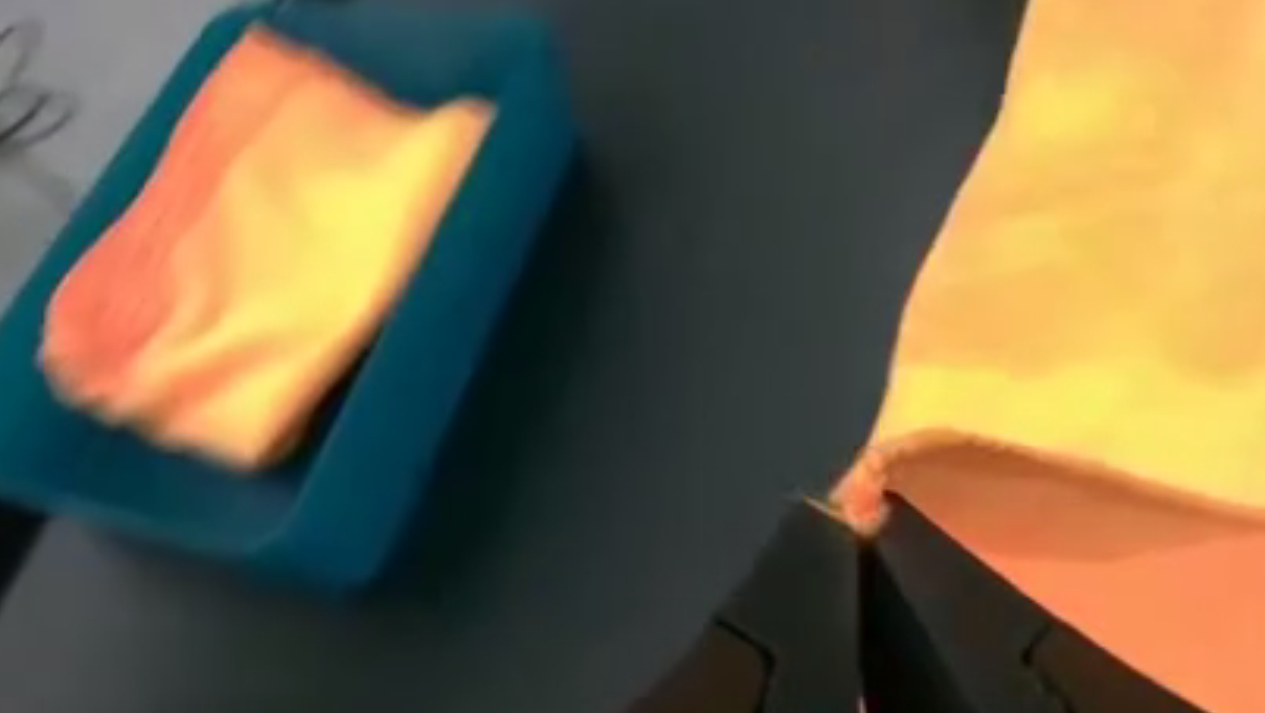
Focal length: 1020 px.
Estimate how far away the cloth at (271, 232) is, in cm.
47.4
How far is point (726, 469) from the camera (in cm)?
38.6
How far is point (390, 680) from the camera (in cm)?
37.3
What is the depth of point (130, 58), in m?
2.081
